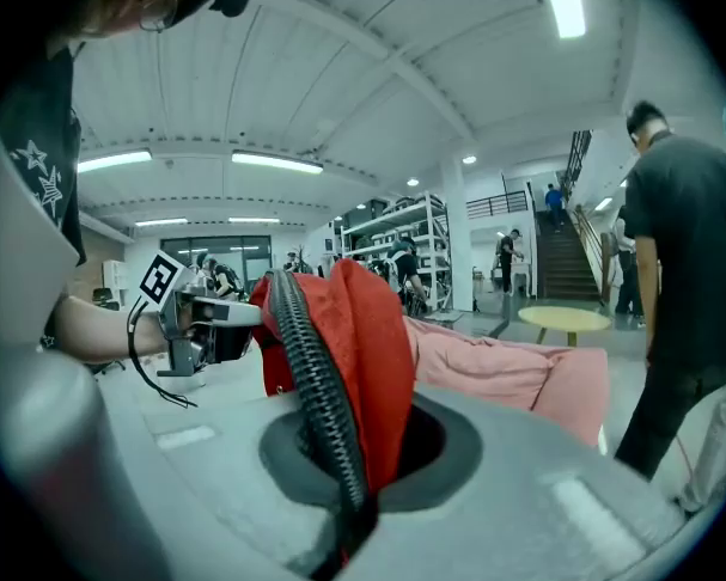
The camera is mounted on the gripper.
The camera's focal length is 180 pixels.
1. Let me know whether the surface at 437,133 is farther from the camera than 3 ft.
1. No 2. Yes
2
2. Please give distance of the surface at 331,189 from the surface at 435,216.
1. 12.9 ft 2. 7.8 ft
2
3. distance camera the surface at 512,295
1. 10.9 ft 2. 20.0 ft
1
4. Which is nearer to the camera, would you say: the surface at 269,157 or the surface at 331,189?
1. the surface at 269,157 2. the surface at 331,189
1
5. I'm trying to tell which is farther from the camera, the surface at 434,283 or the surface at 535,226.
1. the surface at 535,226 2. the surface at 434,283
1
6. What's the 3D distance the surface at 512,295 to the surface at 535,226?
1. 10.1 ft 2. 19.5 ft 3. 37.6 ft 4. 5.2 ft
4
